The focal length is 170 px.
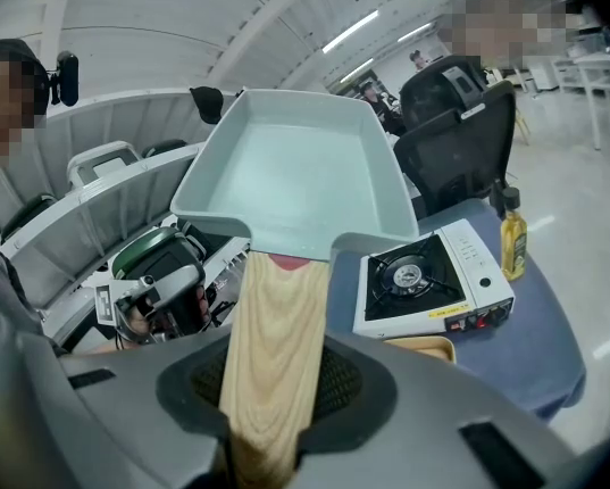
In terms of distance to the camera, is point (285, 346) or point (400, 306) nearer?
point (285, 346)

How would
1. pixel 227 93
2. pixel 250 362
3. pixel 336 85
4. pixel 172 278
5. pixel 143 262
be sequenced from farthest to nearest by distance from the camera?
1. pixel 336 85
2. pixel 227 93
3. pixel 143 262
4. pixel 172 278
5. pixel 250 362

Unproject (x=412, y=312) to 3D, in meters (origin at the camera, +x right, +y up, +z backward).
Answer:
(0.224, -0.138, -0.318)

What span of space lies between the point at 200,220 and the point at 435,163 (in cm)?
67.5

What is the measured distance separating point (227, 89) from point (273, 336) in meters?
3.228

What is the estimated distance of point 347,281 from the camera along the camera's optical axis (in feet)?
2.067

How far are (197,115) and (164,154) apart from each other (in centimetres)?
71.8

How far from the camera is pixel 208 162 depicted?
0.124 metres

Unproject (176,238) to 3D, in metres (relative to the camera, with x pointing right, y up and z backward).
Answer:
(-0.464, 0.021, -0.522)

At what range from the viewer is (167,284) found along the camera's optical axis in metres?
0.169

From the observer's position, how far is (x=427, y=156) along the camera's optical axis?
0.456 meters

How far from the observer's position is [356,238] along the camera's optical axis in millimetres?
109

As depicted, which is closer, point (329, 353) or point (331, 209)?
point (329, 353)

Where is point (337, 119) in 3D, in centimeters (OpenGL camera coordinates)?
(4.3, 15.0, -18.1)

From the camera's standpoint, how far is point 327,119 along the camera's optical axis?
181 mm

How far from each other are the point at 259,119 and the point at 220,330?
22.2 cm

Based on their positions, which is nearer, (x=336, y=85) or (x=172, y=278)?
(x=172, y=278)

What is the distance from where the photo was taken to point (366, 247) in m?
0.116

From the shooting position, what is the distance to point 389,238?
109 mm

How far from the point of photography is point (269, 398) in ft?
0.213

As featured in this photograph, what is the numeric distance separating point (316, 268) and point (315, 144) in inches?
5.75

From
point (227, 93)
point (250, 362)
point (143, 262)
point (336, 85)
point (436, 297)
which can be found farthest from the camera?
point (336, 85)

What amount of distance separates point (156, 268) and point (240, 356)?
0.590 metres
